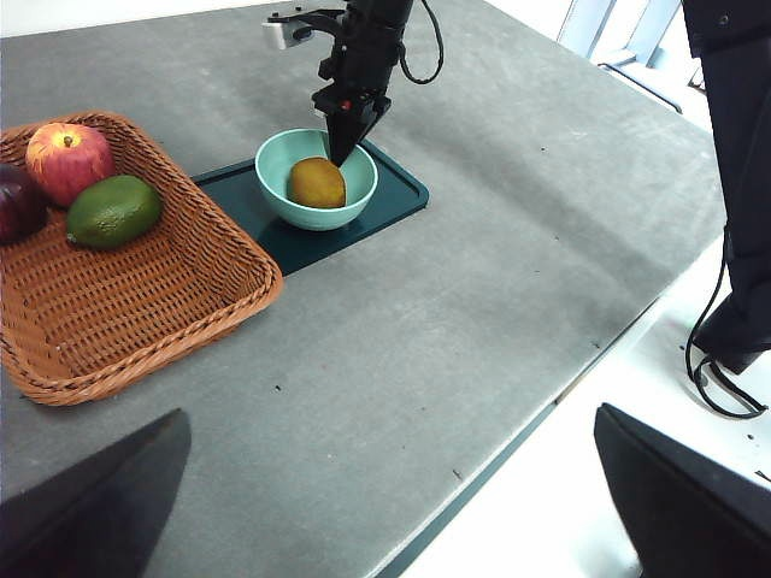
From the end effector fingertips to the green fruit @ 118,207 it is 424 millimetres.
